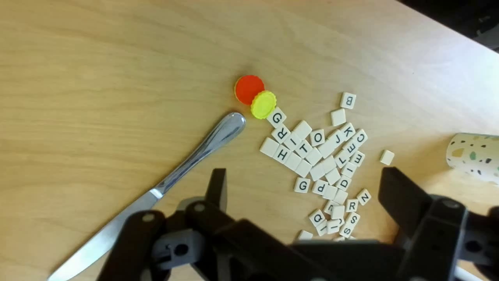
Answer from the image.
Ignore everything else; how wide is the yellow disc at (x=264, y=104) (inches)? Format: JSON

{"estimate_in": 1.3}

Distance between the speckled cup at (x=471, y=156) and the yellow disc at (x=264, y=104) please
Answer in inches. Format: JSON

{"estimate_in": 12.8}

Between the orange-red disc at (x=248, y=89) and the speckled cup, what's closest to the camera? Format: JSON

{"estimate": "orange-red disc"}

